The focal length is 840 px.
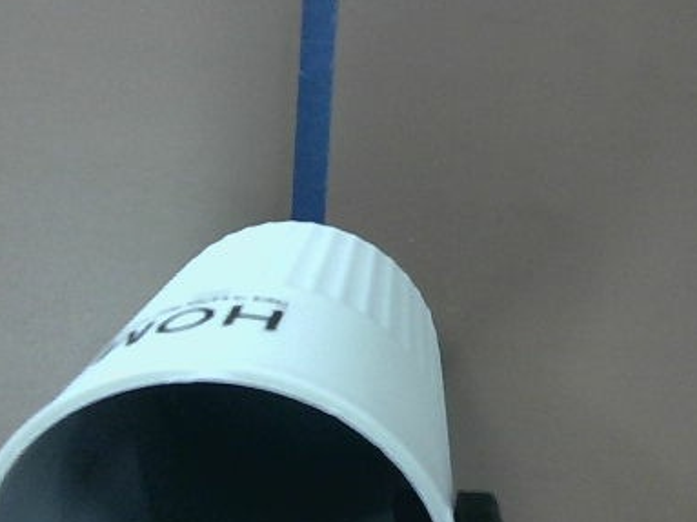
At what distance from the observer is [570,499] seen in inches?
10.01

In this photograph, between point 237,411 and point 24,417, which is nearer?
point 237,411

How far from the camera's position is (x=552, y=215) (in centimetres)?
24.4

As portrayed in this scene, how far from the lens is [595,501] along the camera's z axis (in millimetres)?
254

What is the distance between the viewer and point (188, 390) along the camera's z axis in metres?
0.233

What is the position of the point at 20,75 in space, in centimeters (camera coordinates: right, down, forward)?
(-9.5, -5.4, 24.8)

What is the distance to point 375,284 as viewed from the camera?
197 millimetres

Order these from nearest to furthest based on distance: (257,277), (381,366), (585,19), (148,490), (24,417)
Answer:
(381,366)
(257,277)
(148,490)
(585,19)
(24,417)

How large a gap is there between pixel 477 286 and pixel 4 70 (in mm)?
152

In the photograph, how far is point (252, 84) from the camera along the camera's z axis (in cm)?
24.4

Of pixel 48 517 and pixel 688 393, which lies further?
pixel 688 393

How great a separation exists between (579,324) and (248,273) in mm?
113

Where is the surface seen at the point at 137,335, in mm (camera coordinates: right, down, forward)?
(-39, 14, 157)

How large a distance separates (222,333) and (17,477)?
4.5 centimetres

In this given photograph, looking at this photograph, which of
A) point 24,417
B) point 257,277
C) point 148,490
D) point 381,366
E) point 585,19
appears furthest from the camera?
point 24,417

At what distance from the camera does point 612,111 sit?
23.9cm

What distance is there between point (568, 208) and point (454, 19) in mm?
64

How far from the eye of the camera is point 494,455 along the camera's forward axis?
0.833ft

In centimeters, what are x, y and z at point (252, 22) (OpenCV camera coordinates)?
(-2.8, -6.8, 24.2)

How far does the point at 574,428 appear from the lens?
0.825 ft

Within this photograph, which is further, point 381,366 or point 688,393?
point 688,393

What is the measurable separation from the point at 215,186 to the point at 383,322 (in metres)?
0.091

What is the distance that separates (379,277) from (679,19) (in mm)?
117
